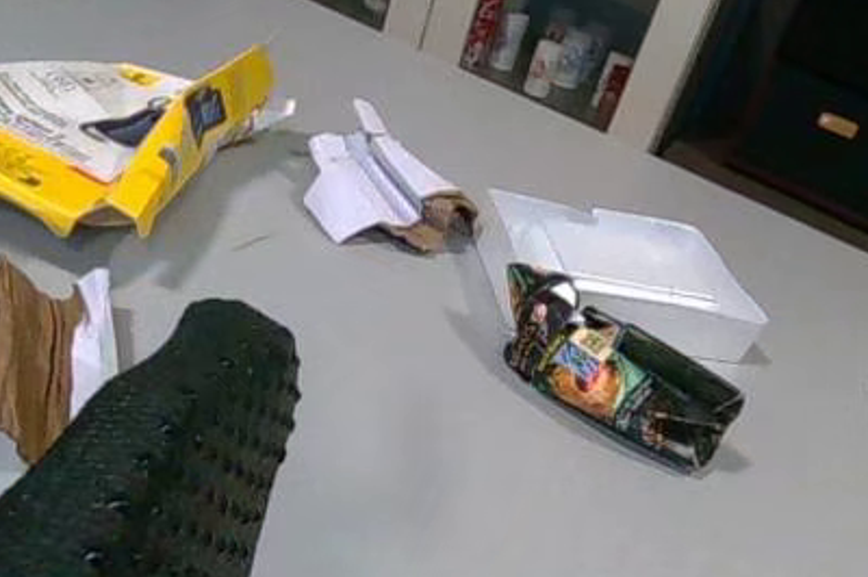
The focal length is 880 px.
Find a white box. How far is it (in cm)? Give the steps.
Position in the image: (628, 265)
Edge pixels: (476, 238), (766, 315)
Size in pixels = √((766 − 476)² + (315 − 238)²) = 300 px
Real size ≈ 16.3 cm
Distance = focal length × real size / size in pixels = 880 × 16.3 / 300 = 47.8 cm
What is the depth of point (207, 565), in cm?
7.7
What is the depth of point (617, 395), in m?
0.376
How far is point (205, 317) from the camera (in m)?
0.091
